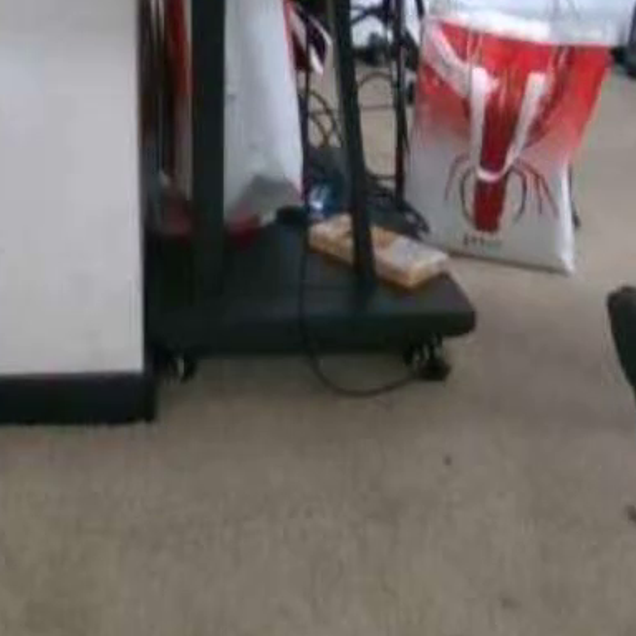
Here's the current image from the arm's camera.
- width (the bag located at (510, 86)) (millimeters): 254
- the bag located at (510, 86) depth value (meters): 1.268
